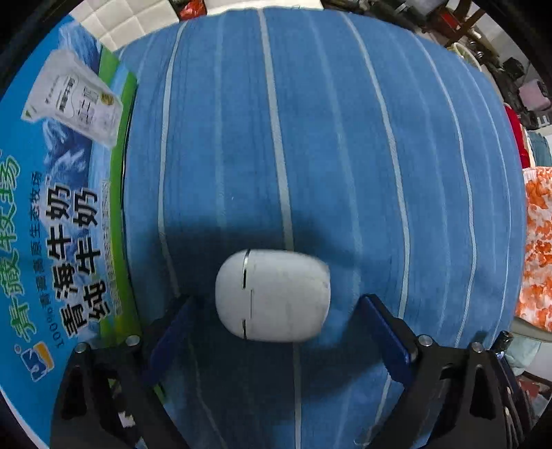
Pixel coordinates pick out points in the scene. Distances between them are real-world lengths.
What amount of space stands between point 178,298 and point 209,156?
0.255ft

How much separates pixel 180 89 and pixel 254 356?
17.4 cm

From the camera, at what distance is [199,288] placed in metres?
0.109

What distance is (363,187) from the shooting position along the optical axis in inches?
4.12

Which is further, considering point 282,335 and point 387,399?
point 387,399

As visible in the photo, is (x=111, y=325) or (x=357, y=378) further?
(x=357, y=378)

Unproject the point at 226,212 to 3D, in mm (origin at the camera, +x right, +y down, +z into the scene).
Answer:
(-26, -11, 107)

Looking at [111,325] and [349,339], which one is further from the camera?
[349,339]

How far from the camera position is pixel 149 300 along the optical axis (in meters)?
0.110

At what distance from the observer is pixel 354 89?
0.101m

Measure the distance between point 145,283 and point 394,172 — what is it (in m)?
0.162

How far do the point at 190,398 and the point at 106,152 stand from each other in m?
0.176

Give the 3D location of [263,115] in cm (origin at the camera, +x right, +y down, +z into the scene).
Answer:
(-0.8, -6.6, 10.4)

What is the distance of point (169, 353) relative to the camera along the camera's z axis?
0.235 feet

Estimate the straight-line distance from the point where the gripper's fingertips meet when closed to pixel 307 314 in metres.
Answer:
0.044

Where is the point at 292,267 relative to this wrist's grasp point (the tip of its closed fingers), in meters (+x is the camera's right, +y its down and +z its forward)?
(0.007, -0.021, -0.040)

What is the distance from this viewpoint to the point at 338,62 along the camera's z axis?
0.327ft

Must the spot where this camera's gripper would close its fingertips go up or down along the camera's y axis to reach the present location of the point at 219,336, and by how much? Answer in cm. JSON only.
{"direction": "down", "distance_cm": 2.4}

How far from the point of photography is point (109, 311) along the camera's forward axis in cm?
8.3

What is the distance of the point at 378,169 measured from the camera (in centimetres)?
10.4

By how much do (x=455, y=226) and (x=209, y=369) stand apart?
0.188m

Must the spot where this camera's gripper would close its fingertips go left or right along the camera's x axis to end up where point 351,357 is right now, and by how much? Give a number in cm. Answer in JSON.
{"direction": "right", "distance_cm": 4.6}

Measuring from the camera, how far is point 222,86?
10.3cm

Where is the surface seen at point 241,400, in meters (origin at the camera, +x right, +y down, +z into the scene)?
(-0.025, 0.115, 0.113)

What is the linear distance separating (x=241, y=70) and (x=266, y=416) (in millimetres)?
238
